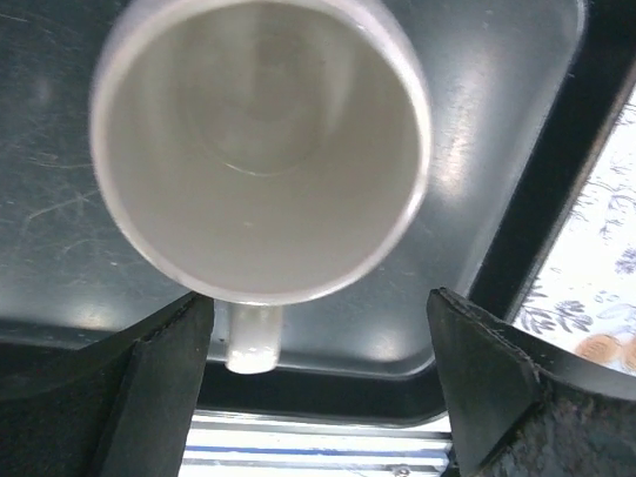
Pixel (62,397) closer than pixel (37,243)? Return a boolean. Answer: True
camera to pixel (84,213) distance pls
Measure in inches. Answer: 7.8in.
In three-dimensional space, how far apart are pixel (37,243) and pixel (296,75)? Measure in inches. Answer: 5.3in.
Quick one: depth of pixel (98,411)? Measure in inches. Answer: 3.0in.
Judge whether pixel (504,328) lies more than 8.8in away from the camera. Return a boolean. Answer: False
